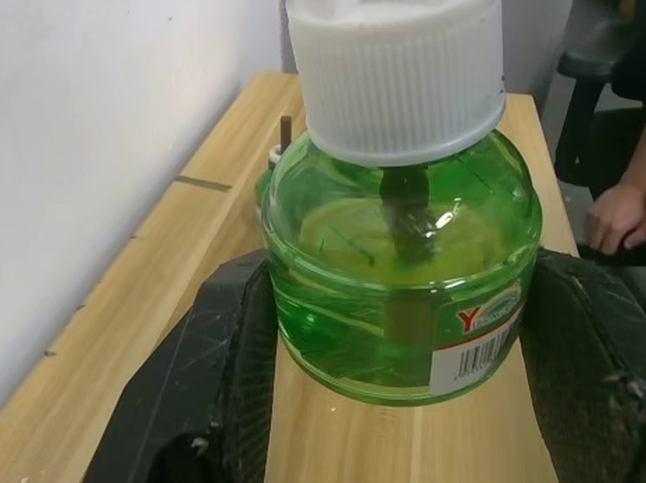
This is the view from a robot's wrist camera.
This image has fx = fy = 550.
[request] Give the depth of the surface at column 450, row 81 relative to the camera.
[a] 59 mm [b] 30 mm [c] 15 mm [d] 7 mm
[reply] [a]
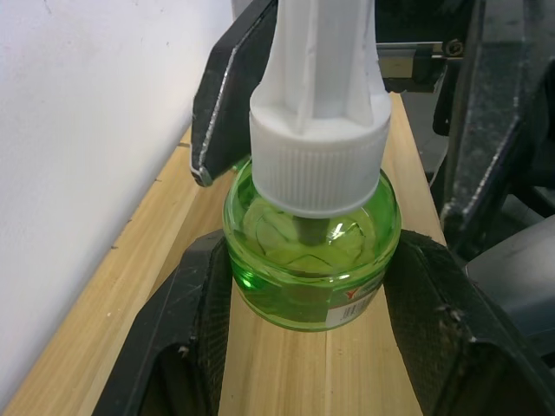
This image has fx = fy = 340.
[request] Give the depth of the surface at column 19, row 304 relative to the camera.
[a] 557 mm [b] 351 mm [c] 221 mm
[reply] [c]
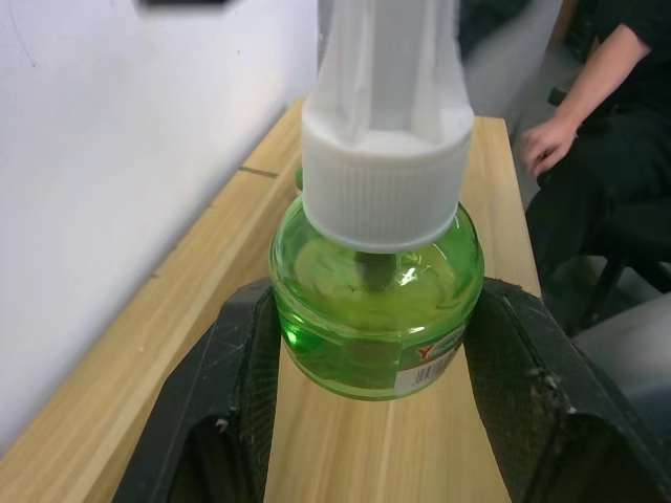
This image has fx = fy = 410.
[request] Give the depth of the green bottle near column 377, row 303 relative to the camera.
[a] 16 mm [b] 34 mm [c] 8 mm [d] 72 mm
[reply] [d]
